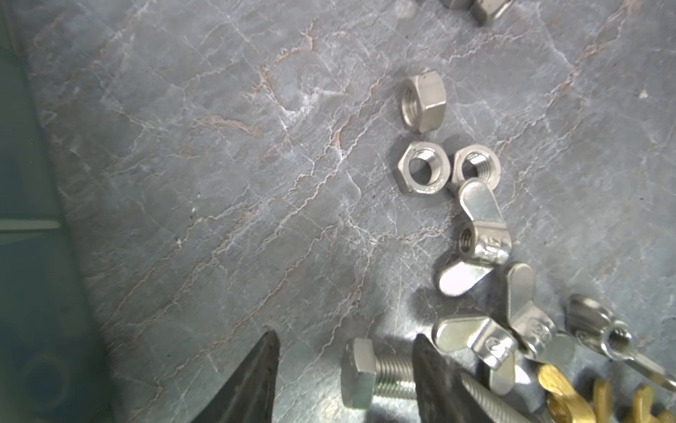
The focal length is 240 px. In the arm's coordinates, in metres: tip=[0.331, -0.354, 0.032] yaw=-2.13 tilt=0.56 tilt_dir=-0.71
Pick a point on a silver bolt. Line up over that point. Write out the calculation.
Silver bolt: pixel (374, 375)
Where the gripper would land: (340, 324)
Gap right in the image ≈ 0.013 m
Gap up in the image ≈ -0.014 m
Image right, in the arm's axes = (cos(yaw), sin(yaw)) = (cos(-2.13), sin(-2.13)) = (-0.531, -0.848)
Image up, in the arm's axes = (-sin(yaw), cos(yaw)) = (0.848, -0.531)
Move = gap right × image right + gap up × image up = 0.013 × (-0.531, -0.848) + (-0.014) × (0.848, -0.531) = (-0.019, -0.004) m
New position = tip + move = (0.331, -0.354) + (-0.019, -0.004) = (0.312, -0.358) m
Length of the move = √((-0.019)² + (-0.004)²) = 0.019 m
Already lined up (within 0.02 m)? 0.019 < 0.02, so yes
